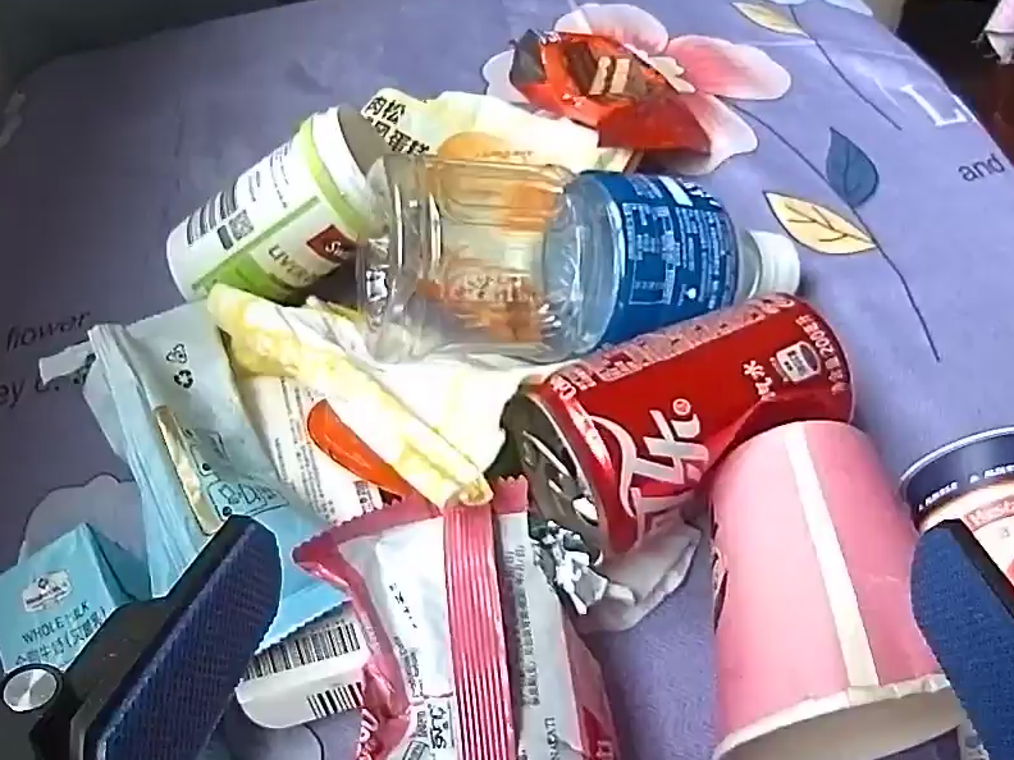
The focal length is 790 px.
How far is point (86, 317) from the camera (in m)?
0.305
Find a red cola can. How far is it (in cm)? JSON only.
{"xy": [615, 436], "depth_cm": 20.1}
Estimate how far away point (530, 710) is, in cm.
17.9
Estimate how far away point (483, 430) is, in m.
0.213
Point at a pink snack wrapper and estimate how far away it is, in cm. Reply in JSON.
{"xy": [487, 754], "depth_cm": 16.8}
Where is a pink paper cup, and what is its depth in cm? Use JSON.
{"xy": [828, 678], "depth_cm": 15.4}
